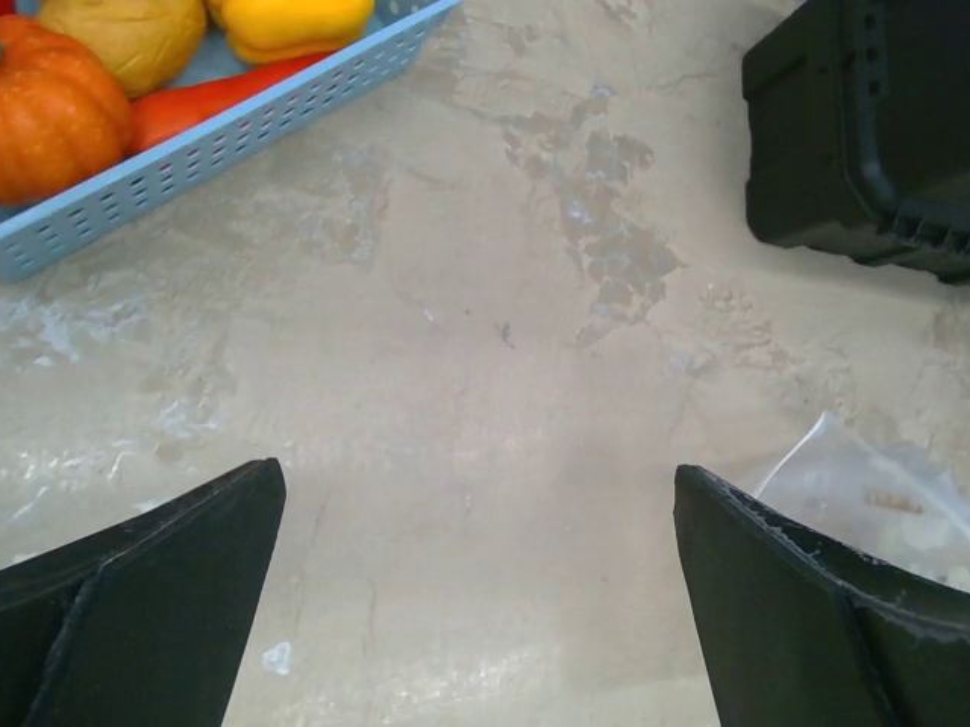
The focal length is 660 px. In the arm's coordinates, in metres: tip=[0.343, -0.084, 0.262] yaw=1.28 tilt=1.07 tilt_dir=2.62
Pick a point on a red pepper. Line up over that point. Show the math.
Red pepper: at (172, 109)
Where the gripper would land: (322, 482)
Offset right in the picture ≈ -0.091 m
Offset up in the picture ≈ 0.183 m
Picture right, in the arm's axes = (cos(yaw), sin(yaw)) = (cos(1.28), sin(1.28)) = (0.287, 0.958)
Picture up, in the arm's axes = (-sin(yaw), cos(yaw)) = (-0.958, 0.287)
Move = offset right × picture right + offset up × picture up = -0.091 × (0.287, 0.958) + 0.183 × (-0.958, 0.287) = (-0.201, -0.035) m
New position = tip + move = (0.343, -0.084) + (-0.201, -0.035) = (0.142, -0.119) m
Length of the move = √((-0.201)² + (-0.035)²) = 0.204 m
Lined up before moving (within 0.02 m)? 0.204 ≥ 0.02, so no
